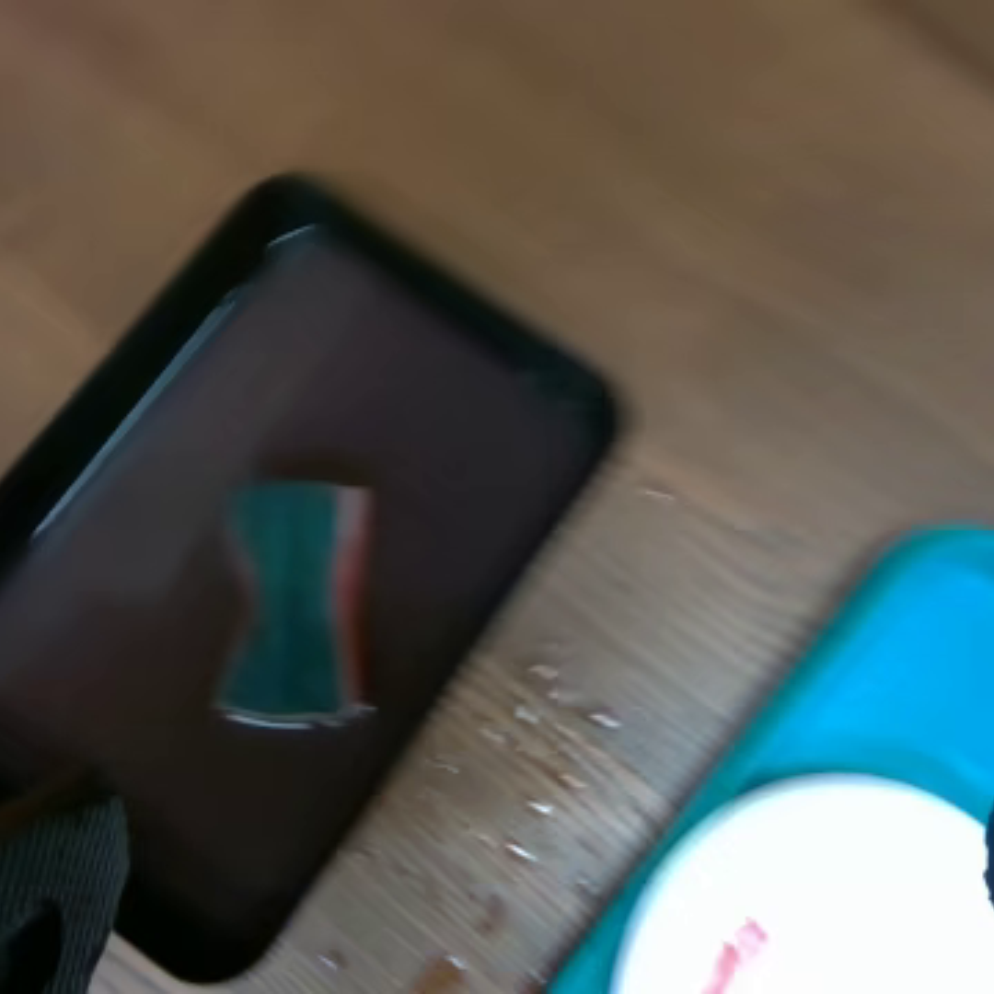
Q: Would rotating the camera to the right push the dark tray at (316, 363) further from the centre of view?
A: yes
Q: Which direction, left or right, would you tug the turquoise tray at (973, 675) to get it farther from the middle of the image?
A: right
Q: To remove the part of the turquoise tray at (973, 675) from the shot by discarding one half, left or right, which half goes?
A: right
